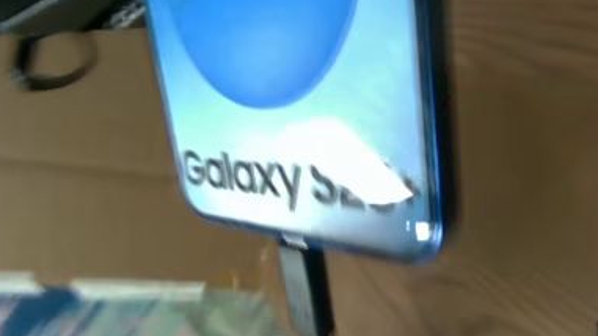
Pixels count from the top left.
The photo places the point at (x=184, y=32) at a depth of 0.11 m.
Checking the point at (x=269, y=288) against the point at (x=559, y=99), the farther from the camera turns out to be the point at (x=269, y=288).
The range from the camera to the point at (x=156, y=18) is 0.12 m.
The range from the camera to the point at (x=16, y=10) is 0.12 m.
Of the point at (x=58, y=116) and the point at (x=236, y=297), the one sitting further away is the point at (x=236, y=297).
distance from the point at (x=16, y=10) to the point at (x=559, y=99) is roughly 0.35 m
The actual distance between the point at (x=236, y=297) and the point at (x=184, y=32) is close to 0.95 m.
